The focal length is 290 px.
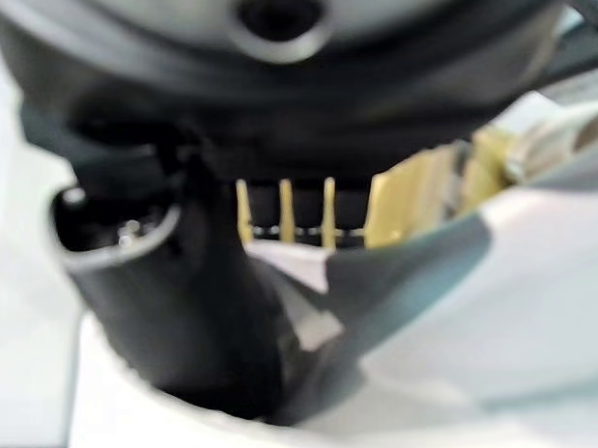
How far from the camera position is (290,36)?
4.6cm

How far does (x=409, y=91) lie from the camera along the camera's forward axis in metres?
0.050

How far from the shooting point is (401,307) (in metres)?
0.119

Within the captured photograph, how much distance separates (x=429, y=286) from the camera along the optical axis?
0.398 ft

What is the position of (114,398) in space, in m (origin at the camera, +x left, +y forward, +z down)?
(0.049, 0.077, 0.046)

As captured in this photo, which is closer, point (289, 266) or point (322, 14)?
point (322, 14)

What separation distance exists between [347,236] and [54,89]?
0.102 meters

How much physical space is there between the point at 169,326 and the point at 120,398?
2.9 cm

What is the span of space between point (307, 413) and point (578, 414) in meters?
0.081

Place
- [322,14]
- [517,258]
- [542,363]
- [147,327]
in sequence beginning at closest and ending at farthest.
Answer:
1. [322,14]
2. [147,327]
3. [542,363]
4. [517,258]

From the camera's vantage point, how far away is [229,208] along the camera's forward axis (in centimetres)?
7.2

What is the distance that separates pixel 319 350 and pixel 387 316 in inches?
1.22

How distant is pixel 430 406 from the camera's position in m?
0.095

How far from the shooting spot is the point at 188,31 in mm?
44

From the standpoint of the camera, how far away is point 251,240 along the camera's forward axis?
0.452ft

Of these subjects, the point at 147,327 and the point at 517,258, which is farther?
the point at 517,258

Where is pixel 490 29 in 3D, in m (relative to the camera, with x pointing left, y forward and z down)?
(-0.029, 0.044, -0.029)
